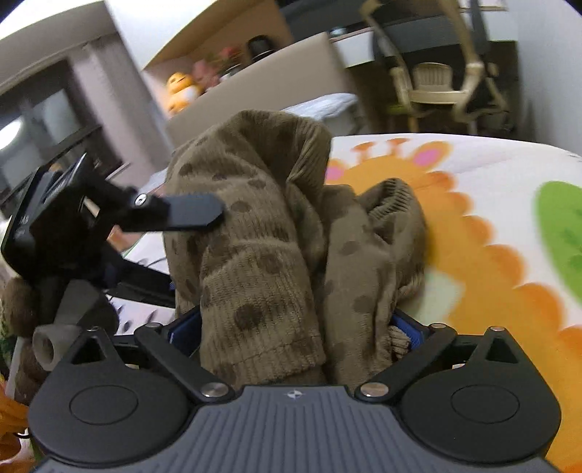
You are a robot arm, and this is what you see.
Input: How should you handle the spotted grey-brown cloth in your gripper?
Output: Keep a gentle but firm hold on its folds and lift it slowly so it doesn't slip or snag.
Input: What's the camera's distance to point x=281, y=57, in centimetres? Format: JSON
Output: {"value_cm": 113.9}
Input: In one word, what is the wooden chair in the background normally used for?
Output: Sitting
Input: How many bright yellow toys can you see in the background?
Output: One
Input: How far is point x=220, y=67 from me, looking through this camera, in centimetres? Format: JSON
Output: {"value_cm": 150.7}
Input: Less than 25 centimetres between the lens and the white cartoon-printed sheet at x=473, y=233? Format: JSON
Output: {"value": true}
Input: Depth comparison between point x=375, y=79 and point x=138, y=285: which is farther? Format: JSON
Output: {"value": "point x=375, y=79"}
